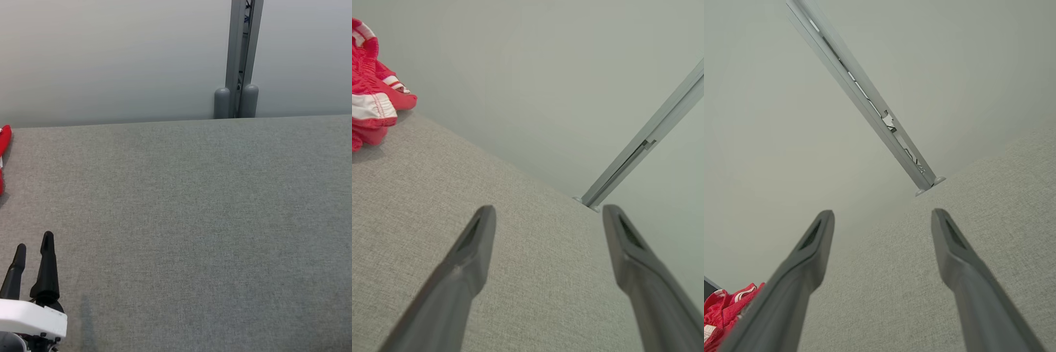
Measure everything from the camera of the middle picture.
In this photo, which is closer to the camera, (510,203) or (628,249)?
(628,249)

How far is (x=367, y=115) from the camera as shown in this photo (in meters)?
0.25

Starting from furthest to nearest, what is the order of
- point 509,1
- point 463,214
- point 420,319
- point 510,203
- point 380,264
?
point 509,1, point 510,203, point 463,214, point 380,264, point 420,319

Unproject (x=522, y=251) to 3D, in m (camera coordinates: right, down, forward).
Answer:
(-0.005, 0.082, 0.290)

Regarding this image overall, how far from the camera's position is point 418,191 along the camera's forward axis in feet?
0.93

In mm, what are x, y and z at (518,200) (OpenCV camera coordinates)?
(-13, 33, 372)

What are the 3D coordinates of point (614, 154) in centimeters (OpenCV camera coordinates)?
(23.9, -5.9, 73.4)

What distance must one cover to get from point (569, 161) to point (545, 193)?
33.4 cm

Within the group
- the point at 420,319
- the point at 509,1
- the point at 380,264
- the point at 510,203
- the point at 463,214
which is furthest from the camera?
the point at 509,1

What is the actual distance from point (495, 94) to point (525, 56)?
0.378 ft

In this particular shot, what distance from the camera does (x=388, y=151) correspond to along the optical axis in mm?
314

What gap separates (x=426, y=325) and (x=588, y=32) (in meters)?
0.66

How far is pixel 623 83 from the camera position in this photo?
2.117ft

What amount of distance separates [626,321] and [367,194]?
294mm

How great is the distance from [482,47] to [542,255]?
20.52 inches

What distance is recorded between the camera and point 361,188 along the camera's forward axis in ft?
0.83

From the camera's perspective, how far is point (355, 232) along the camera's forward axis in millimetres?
215

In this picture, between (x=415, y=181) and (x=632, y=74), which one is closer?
(x=415, y=181)

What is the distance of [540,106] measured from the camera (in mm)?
689

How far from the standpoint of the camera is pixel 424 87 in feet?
2.27

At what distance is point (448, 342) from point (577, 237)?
1.063 feet

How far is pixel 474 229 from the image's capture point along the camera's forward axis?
3.66 inches

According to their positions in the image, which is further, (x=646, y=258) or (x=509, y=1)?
(x=509, y=1)
